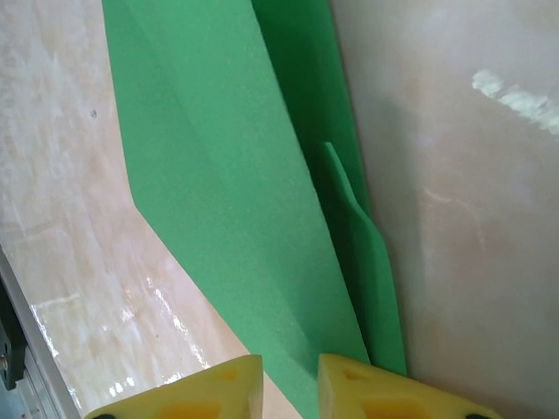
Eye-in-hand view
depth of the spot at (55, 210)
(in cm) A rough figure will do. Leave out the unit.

21

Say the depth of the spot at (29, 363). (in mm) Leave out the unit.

299

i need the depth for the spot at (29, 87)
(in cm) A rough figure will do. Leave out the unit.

21

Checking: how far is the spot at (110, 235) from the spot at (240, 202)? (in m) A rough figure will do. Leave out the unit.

0.09

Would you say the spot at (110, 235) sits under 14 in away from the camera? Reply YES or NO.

YES

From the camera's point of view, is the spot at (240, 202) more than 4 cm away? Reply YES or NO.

YES

